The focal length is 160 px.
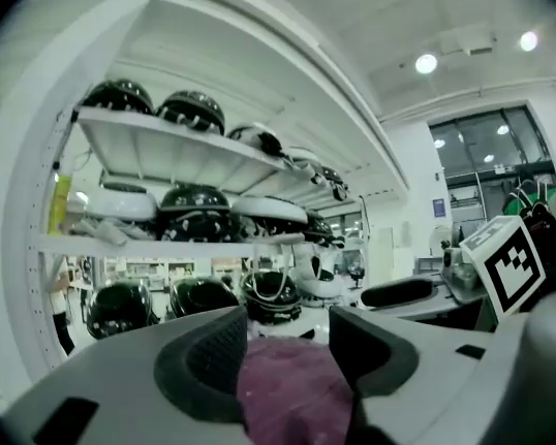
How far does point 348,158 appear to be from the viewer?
2.499 m

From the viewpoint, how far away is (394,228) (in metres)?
3.481

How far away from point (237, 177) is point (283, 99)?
1.127 m

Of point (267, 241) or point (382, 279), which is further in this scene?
point (382, 279)

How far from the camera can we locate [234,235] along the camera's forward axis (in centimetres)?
67.5

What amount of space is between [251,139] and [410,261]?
14.360 feet

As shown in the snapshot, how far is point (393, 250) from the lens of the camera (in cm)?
335.4

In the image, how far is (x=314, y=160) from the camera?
0.863m

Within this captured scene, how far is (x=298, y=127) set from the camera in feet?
6.000

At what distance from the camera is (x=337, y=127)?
1.449m

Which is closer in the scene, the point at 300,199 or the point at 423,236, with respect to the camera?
the point at 300,199

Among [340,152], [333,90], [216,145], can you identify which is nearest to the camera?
[216,145]

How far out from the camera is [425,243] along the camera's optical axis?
2935 millimetres

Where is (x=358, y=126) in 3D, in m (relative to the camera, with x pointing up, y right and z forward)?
(1.017, 0.819, 1.382)

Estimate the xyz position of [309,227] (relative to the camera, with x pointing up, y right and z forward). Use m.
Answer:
(-0.030, 0.187, 0.913)

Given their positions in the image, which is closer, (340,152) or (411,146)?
(340,152)

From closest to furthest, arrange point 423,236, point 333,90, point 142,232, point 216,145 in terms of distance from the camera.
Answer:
1. point 142,232
2. point 216,145
3. point 333,90
4. point 423,236

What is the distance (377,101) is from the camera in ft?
10.772

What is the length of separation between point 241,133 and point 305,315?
104.7 cm

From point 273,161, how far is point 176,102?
47.5 centimetres

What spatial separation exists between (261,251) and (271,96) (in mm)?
1571

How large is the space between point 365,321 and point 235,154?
69.3cm

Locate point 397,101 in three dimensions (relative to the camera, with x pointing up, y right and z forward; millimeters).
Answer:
(3583, 3375, 3180)
